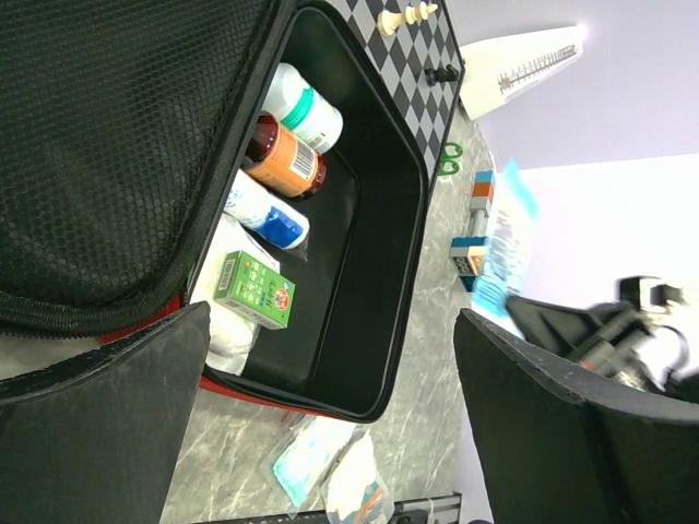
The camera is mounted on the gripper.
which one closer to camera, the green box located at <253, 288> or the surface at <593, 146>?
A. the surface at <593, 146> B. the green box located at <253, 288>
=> B. the green box located at <253, 288>
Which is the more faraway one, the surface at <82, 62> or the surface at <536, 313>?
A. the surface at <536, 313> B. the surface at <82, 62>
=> A. the surface at <536, 313>
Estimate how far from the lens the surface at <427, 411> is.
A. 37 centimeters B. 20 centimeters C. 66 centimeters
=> C. 66 centimeters
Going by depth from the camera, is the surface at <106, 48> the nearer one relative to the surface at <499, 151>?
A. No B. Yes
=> B. Yes
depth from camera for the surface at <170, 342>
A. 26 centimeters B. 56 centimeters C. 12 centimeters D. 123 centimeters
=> C. 12 centimeters
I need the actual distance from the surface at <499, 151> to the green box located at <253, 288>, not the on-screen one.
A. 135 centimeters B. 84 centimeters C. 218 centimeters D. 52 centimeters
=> B. 84 centimeters
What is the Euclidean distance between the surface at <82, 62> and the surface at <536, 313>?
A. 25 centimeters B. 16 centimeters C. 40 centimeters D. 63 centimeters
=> C. 40 centimeters
